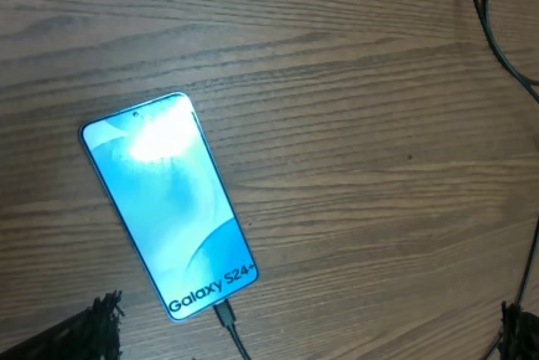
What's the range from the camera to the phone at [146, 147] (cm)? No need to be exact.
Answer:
approx. 28 centimetres
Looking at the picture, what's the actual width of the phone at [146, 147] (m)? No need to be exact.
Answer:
approx. 0.07 metres
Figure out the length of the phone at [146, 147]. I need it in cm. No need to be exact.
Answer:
approx. 16 centimetres
